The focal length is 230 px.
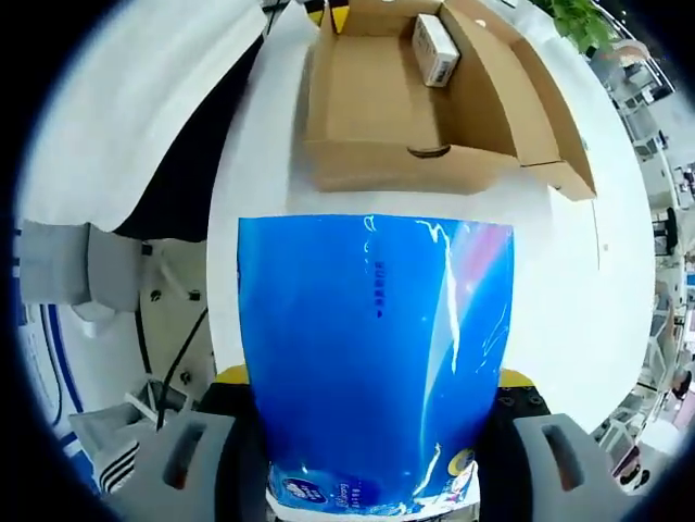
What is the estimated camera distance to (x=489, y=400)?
62 millimetres

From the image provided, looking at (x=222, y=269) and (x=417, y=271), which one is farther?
(x=222, y=269)

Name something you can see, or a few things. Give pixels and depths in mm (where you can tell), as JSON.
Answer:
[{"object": "white table", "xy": [566, 283]}, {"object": "blue soft pack", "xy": [374, 359], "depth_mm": 60}, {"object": "shoe box", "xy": [407, 103], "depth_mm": 215}]

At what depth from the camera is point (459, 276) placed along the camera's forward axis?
0.203ft

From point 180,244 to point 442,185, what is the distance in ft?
4.138

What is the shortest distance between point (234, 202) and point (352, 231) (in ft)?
0.672

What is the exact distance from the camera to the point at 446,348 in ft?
0.201

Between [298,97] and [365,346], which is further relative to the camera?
[298,97]

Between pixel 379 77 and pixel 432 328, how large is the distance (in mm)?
294

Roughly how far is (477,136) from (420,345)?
0.209 metres

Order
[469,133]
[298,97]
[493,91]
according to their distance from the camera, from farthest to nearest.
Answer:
[298,97], [469,133], [493,91]

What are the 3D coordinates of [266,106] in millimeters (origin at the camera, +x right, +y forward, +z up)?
(-120, 209, 194)

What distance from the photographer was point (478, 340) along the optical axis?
0.062 metres

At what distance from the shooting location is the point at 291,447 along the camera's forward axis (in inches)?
2.28

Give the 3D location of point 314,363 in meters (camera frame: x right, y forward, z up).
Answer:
(-0.014, 0.059, -0.027)

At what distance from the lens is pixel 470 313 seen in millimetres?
62

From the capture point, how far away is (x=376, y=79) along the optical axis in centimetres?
21.3

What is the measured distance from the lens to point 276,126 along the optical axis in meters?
0.210
